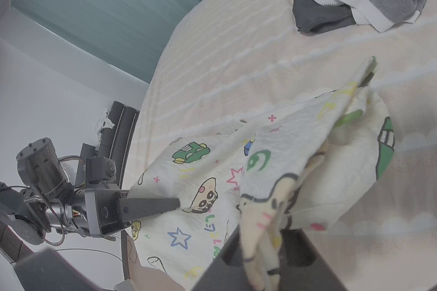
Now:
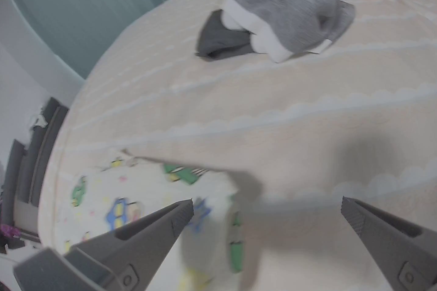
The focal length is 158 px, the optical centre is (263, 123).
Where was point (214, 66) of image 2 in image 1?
[320, 39]
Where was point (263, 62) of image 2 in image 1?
[369, 32]
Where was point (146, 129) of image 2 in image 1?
[264, 101]
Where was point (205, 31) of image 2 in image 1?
[296, 9]
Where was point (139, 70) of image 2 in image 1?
[224, 55]
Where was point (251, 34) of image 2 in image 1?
[351, 8]
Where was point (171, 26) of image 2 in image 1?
[238, 11]
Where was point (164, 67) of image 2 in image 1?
[257, 46]
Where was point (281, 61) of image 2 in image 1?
[384, 31]
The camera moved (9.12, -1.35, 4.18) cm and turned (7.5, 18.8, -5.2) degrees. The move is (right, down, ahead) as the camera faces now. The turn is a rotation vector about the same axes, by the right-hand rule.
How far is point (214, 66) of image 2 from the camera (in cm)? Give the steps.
Same point in image 1: (320, 39)
Lens distortion: too large to triangulate
Depth by eye ≈ 21.6 cm
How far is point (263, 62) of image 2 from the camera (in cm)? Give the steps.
Same point in image 1: (369, 32)
Lens distortion: too large to triangulate
Depth by eye ≈ 19.2 cm
